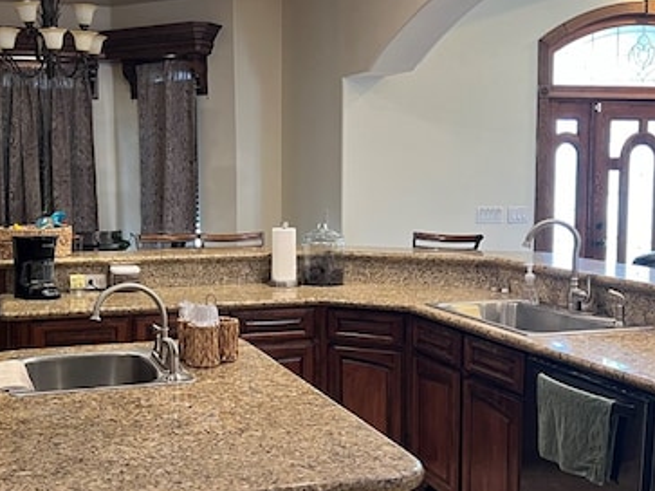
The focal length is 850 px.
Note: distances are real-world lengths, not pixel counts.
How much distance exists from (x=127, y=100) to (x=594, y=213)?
3.84 m

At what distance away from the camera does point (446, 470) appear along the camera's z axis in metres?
3.62

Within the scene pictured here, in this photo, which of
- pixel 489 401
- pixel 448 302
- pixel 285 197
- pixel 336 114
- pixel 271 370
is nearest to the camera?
pixel 271 370

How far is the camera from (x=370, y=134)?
567 centimetres

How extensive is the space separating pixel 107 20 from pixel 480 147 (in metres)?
3.31

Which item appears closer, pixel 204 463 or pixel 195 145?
pixel 204 463

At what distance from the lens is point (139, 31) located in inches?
265

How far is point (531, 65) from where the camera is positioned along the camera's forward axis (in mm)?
6173

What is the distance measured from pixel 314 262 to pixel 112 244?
4.58ft

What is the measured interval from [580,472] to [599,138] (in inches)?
167

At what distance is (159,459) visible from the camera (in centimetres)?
169

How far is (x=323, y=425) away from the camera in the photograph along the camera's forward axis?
1963 millimetres

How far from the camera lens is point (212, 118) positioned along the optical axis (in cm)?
674

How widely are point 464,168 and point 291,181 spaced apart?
1.36 m

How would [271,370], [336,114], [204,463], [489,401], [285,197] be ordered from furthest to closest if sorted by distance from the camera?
[285,197] → [336,114] → [489,401] → [271,370] → [204,463]

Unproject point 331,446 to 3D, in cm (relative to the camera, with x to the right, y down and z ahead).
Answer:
(1, 43, 181)

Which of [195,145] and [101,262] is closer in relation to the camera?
[101,262]

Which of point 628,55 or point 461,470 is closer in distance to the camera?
point 461,470

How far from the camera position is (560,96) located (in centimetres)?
630

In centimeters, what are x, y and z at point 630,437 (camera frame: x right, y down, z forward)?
(86, 55, 252)

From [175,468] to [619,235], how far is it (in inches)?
219

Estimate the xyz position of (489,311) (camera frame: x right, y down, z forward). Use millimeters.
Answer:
(715, 294, 3850)

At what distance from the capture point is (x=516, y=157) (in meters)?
6.19
